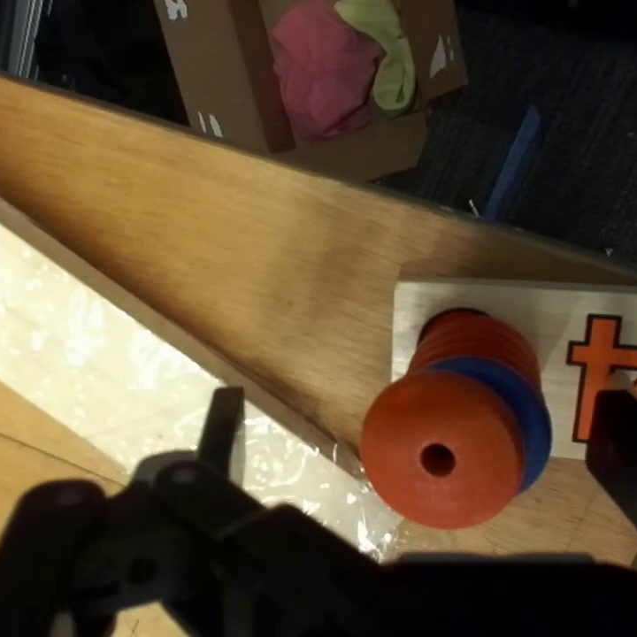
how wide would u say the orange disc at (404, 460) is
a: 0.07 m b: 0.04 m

b: 0.04 m

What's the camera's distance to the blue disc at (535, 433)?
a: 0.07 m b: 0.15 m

b: 0.15 m

